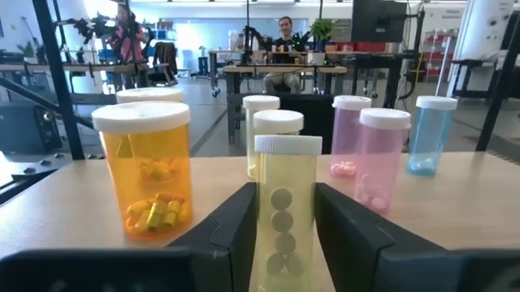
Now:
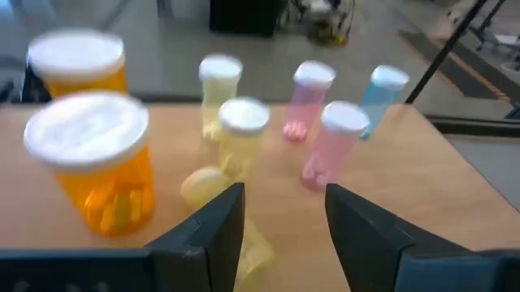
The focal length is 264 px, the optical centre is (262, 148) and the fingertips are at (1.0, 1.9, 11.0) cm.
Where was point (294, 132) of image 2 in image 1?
[343, 167]
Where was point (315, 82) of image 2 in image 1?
[352, 102]
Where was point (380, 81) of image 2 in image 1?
[427, 103]
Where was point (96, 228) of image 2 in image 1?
[131, 229]
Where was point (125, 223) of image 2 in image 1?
[158, 226]
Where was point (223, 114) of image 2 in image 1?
[256, 117]
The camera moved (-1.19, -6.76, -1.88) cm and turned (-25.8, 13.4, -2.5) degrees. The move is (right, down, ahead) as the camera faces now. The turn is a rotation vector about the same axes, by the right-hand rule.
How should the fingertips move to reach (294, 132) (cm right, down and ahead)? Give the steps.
Match in image 1: (343, 167)
Lens distortion: small
Corrected for the turn = (343, 167) rotated by (25.8, -13.4, 2.5) degrees = (283, 47)
Parallax in y = 47 - 132 = -85 px
Pixels from centre = 47 - 148 = -101 px
Depth = (focal length × move down - pixels from centre × move ahead) / parallax = (264 × (-6.76) - (-101) × (-1.88)) / (-85) = (-1784.64 - 189.88) / (-85) = -1974.52 / (-85) = 23.2 cm
Right of the camera = (x - centre x) × depth / focal length = (294 - 262) × 23.2 / 264 = 2.8 cm
Down from the camera = (y - centre y) × depth / focal length = (132 - 148) × 23.2 / 264 = -1.4 cm
From the fingertips = (right, down, depth) - fingertips = (2.8, -1.4, 23.2) - (1.0, 1.9, 11.0) = (1.8, -3.3, 12.2) cm
Is that point where the fingertips would close? no
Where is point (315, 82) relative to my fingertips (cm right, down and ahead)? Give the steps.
Match in image 1: (352, 102)
Lens distortion: small
Corrected for the turn = (352, 102) rotated by (25.8, -13.4, 2.5) degrees = (302, -31)
Parallax in y = -31 - 82 = -113 px
Pixels from centre = -31 - 148 = -179 px
Depth = (focal length × move down - pixels from centre × move ahead) / parallax = (264 × (-6.76) - (-179) × (-1.88)) / (-113) = (-1784.64 - 336.52) / (-113) = -2121.16 / (-113) = 18.8 cm
Right of the camera = (x - centre x) × depth / focal length = (315 - 262) × 18.8 / 264 = 3.8 cm
Down from the camera = (y - centre y) × depth / focal length = (82 - 148) × 18.8 / 264 = -4.7 cm
From the fingertips = (right, down, depth) - fingertips = (3.8, -4.7, 18.8) - (1.0, 1.9, 11.0) = (2.8, -6.6, 7.8) cm
Is that point where the fingertips would close? no
